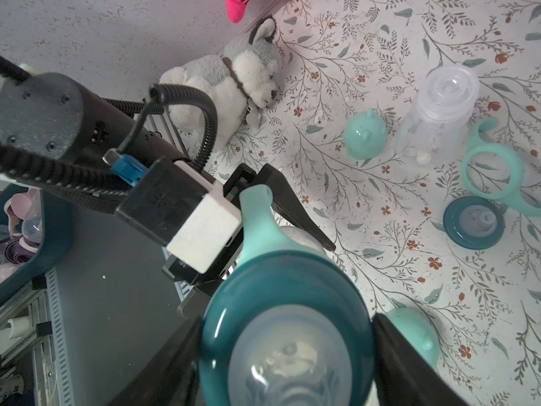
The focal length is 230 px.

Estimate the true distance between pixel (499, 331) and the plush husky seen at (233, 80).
521 millimeters.
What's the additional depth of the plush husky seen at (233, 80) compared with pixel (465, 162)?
115 millimeters.
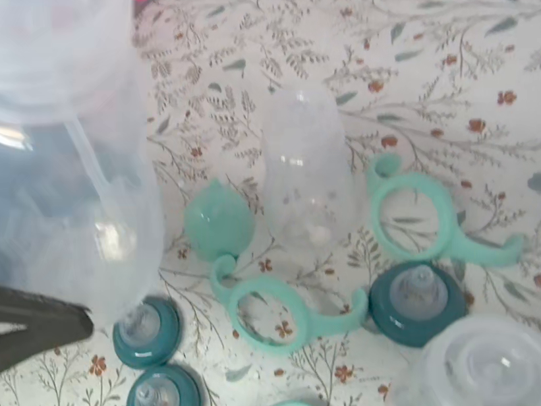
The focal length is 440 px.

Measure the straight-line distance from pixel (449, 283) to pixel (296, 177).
142 millimeters.
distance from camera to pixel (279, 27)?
624 millimeters.
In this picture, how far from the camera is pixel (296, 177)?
351 millimeters.
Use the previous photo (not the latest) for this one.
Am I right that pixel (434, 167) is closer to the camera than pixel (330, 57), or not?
Yep.
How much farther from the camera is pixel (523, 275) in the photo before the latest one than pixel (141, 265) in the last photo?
109 millimeters.
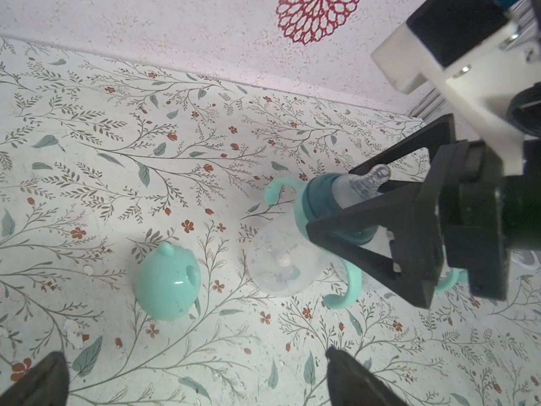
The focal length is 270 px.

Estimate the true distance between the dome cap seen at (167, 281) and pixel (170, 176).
163 millimeters.
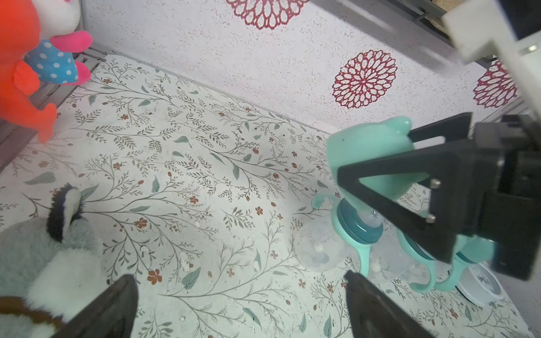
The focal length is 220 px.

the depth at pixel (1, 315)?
144 millimeters.
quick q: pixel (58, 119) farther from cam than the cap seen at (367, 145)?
Yep.
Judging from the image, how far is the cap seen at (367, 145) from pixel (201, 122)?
384 millimeters.
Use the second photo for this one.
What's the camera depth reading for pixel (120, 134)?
124 millimeters.
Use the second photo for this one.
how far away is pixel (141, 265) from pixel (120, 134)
52 millimeters.
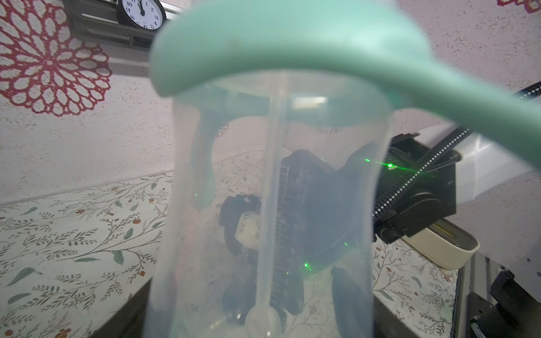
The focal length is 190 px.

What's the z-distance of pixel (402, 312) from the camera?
360 millimeters.
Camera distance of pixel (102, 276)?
321 millimeters.
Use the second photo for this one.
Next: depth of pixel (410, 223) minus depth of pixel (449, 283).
60 millimeters.
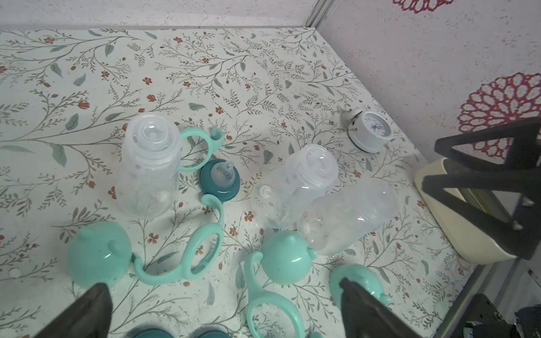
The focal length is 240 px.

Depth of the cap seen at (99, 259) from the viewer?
222 millimeters.
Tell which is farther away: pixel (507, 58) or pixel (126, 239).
Pixel (507, 58).
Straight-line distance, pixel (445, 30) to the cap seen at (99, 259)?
807 millimeters.
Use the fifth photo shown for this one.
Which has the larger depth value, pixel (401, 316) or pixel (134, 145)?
Pixel (134, 145).
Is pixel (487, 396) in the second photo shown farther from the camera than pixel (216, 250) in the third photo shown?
Nope.
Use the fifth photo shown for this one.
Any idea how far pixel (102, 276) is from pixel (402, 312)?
547 millimeters.
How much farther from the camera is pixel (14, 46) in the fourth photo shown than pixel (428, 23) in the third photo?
58 millimeters.
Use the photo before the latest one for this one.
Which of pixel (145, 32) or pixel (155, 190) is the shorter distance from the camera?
Pixel (145, 32).
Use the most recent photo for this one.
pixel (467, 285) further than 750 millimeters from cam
Nope.
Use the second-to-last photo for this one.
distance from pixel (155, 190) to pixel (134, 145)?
150 millimeters.
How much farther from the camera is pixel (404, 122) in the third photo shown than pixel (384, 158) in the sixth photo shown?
169 millimeters.
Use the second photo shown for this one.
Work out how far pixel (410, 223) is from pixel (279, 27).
317 millimeters.
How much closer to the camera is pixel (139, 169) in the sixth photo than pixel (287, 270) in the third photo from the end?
160 millimeters.
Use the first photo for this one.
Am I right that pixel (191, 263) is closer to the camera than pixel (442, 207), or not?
Yep.
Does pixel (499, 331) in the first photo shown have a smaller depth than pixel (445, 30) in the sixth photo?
Yep.
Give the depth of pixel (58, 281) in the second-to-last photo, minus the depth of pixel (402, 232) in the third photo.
132 millimeters.
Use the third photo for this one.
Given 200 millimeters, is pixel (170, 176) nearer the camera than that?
Nope.
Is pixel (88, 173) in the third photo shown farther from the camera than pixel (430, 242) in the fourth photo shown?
Yep.
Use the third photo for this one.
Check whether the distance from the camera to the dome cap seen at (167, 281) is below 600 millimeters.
Yep.
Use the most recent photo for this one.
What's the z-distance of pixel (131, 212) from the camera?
281 millimeters.
